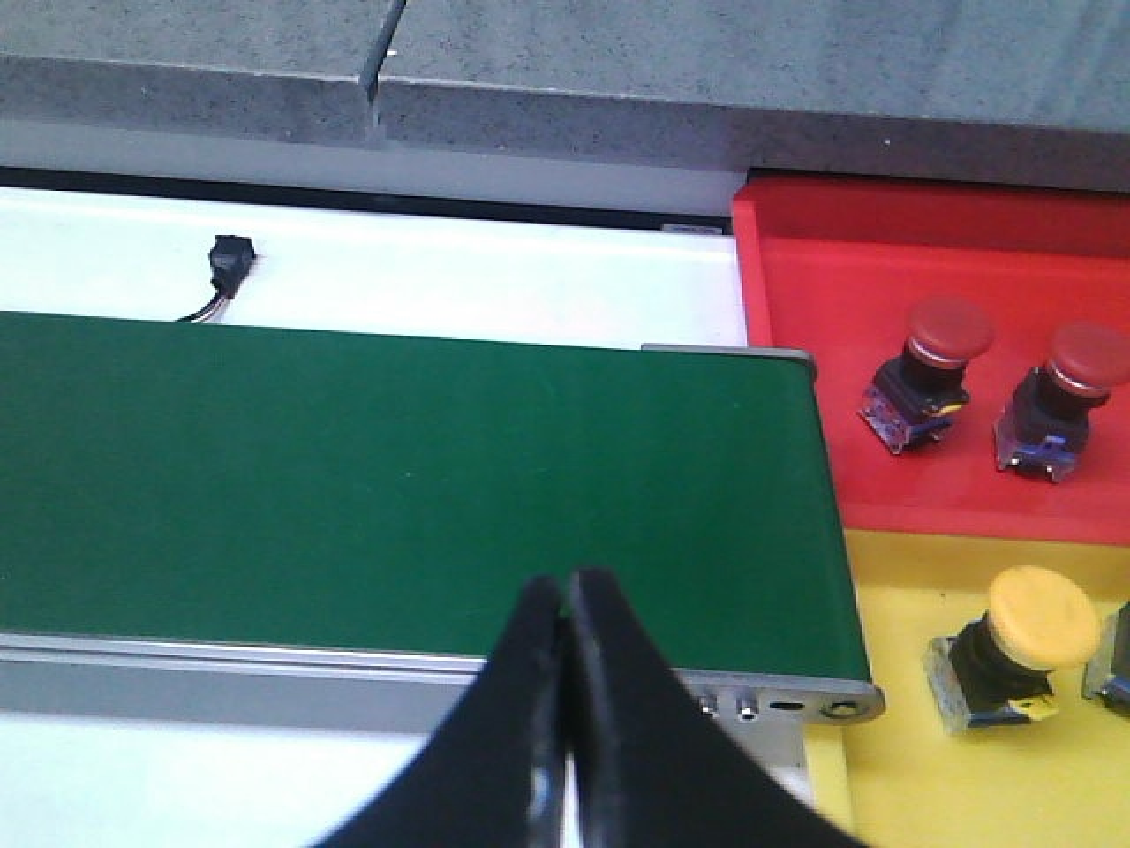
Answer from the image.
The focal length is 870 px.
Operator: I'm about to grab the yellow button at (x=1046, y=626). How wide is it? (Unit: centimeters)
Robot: 3.6 centimeters
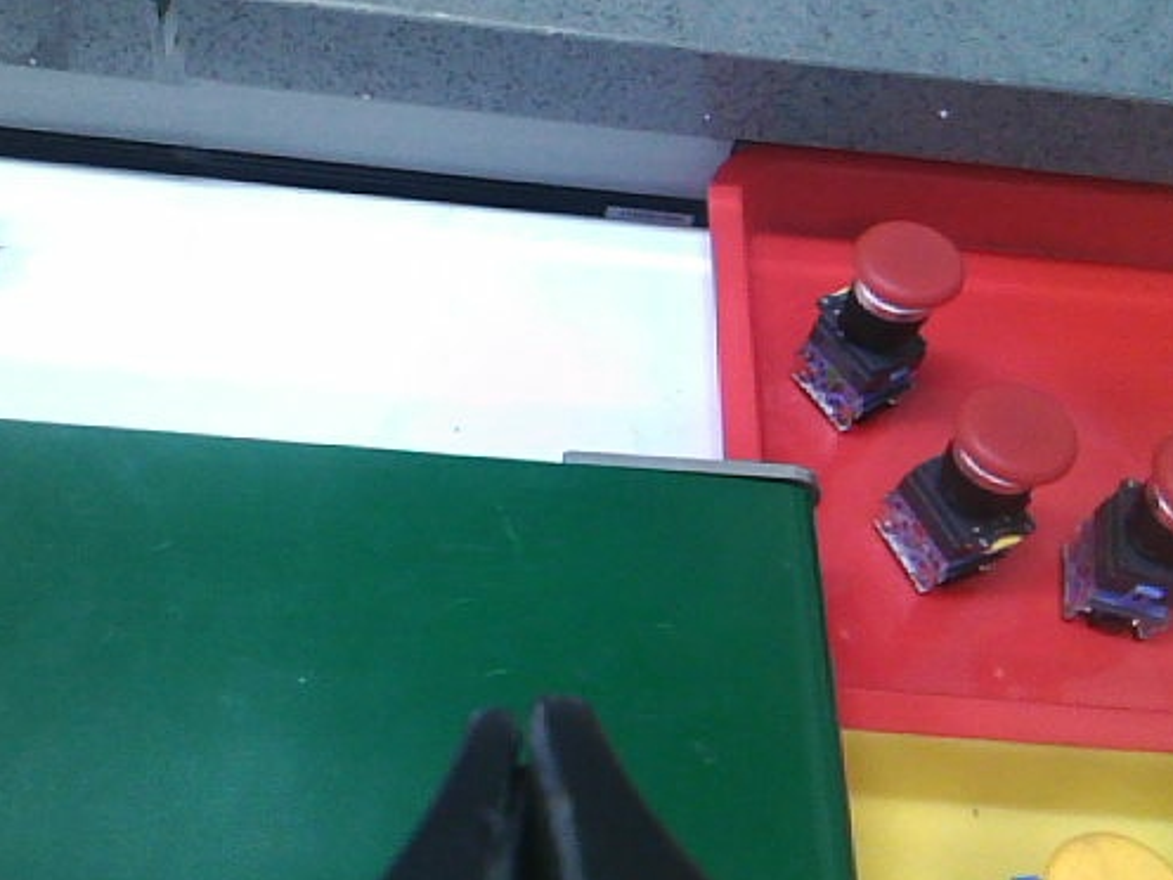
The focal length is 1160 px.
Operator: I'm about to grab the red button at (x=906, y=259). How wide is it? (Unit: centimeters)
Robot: 3.4 centimeters
